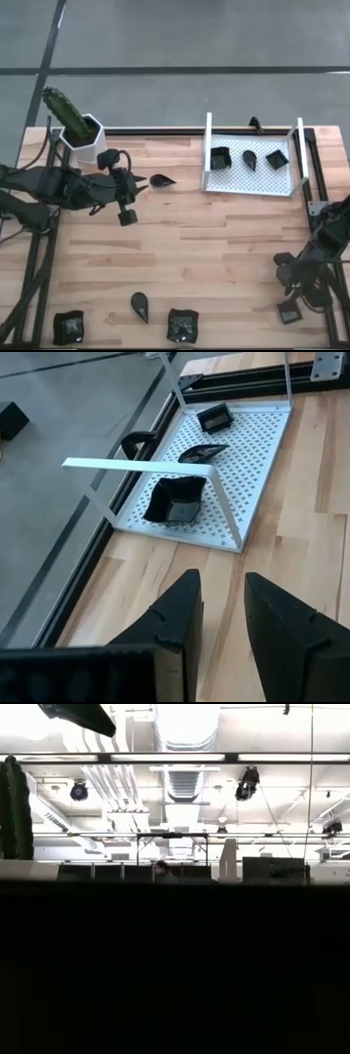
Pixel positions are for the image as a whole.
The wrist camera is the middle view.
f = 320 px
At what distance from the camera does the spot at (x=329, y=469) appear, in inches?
Roughly 17.9 in.
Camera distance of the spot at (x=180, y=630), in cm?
Roughly 6.6 cm.
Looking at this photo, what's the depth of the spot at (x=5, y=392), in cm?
Roughly 369.2 cm.
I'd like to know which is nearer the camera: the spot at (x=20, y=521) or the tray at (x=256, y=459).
The tray at (x=256, y=459).
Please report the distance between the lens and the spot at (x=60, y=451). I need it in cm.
Roughly 257.4 cm.
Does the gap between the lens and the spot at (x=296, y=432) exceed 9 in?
Yes.
